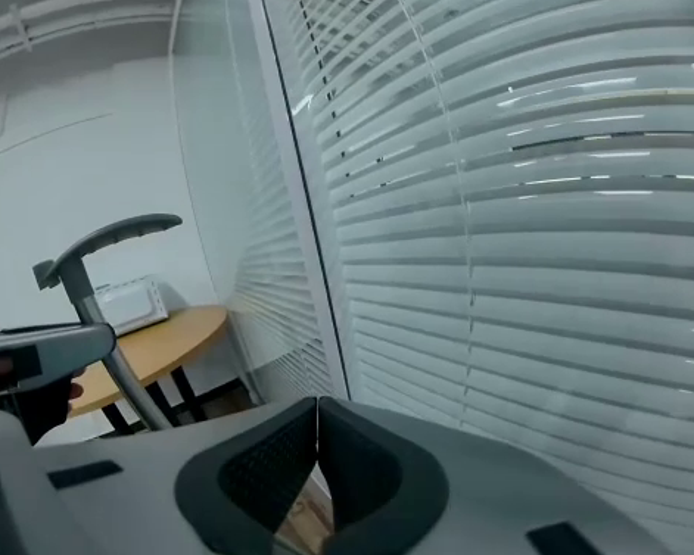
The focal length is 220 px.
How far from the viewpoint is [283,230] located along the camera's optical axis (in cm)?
32.2

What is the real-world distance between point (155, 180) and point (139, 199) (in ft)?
0.41

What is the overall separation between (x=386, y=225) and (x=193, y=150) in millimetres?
870

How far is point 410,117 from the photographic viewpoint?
0.471 ft

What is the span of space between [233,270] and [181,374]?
0.72 metres

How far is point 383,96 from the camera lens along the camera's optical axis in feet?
0.50

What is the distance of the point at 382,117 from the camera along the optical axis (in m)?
0.16

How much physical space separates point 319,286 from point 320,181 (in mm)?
122

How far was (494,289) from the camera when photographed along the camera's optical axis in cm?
13.6

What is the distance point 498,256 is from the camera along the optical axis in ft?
0.42

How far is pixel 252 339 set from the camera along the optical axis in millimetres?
663

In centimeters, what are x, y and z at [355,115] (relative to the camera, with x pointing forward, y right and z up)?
(17.5, 1.0, 14.3)

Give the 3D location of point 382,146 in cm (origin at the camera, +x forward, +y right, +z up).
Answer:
(16.8, 3.0, 10.6)

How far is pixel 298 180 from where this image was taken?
0.25 metres

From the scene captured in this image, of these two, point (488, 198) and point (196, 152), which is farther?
point (196, 152)

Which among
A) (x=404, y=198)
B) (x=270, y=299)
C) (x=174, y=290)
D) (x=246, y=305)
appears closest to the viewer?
(x=404, y=198)

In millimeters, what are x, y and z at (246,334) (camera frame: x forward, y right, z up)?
(710, -349, -200)

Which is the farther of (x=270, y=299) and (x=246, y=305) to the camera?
(x=246, y=305)

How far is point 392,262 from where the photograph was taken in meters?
0.19

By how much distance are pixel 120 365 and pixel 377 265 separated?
232 millimetres

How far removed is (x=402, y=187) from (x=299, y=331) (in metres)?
0.30

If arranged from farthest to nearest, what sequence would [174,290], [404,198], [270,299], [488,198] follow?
[174,290]
[270,299]
[404,198]
[488,198]

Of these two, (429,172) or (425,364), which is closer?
(429,172)
